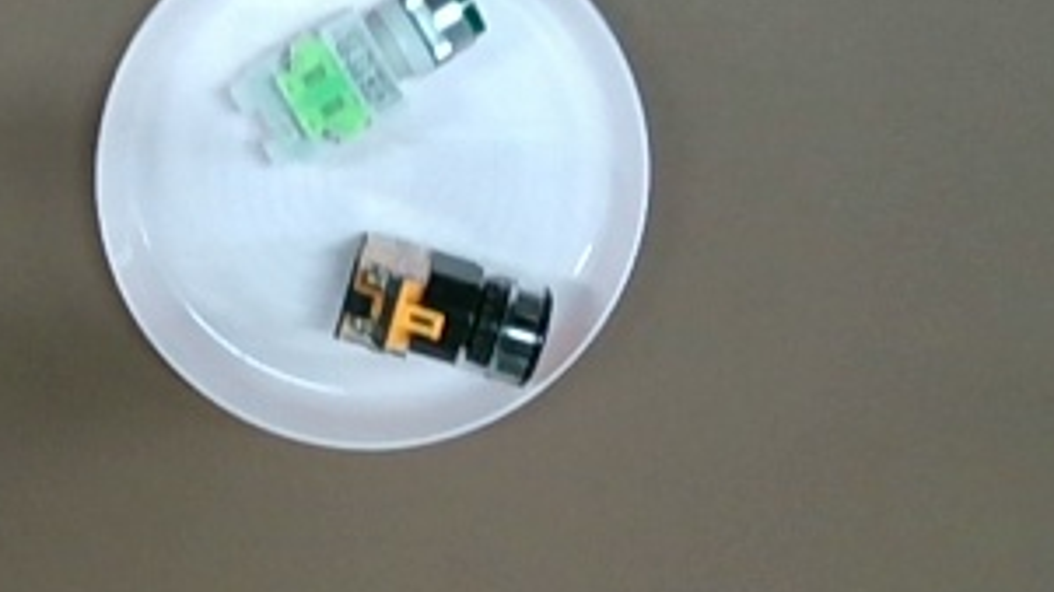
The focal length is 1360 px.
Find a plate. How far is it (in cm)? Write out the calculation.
Location: (509, 162)
Endpoints: (96, 173), (649, 173)
Apparent size = 649 − 96 = 553 px
True size ≈ 18.5 cm
Distance = focal length × true size ÷ apparent size = 1360 × 18.5 ÷ 553 = 45.5 cm
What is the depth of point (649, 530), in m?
0.486
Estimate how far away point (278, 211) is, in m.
0.464
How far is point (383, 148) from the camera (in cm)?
46.3
